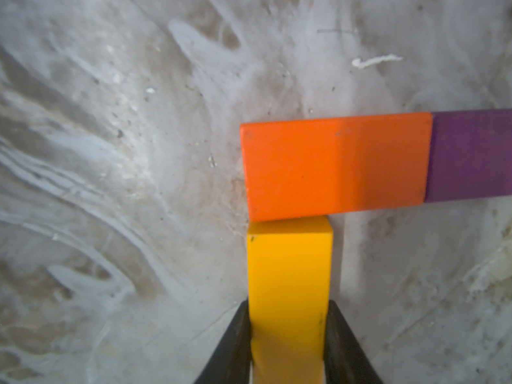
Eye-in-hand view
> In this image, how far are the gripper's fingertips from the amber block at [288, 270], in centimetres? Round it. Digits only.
3
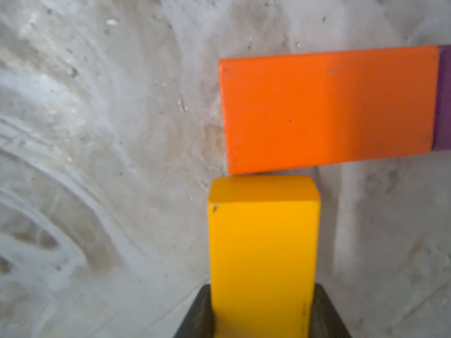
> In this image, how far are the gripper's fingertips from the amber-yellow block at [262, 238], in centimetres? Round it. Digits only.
3
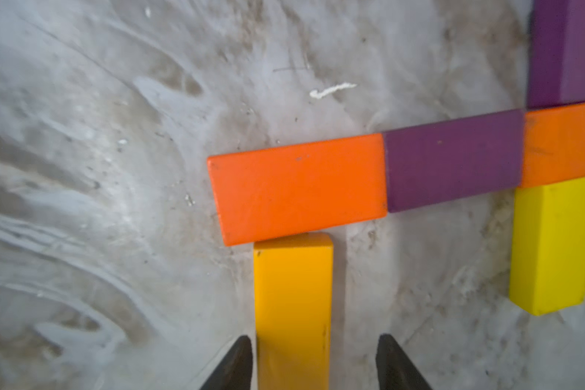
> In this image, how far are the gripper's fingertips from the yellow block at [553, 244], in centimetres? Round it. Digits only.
11
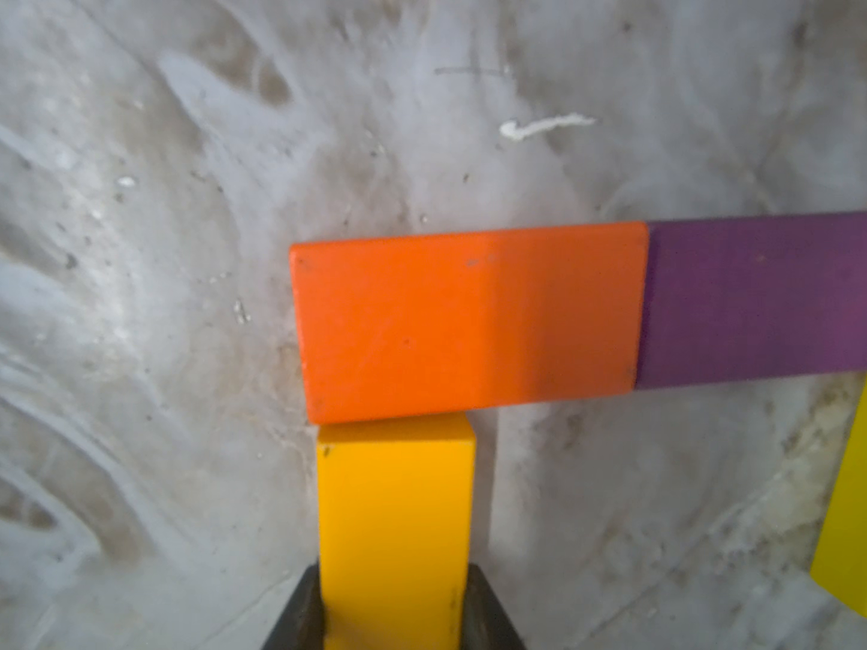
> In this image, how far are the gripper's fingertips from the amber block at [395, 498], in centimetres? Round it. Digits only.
3
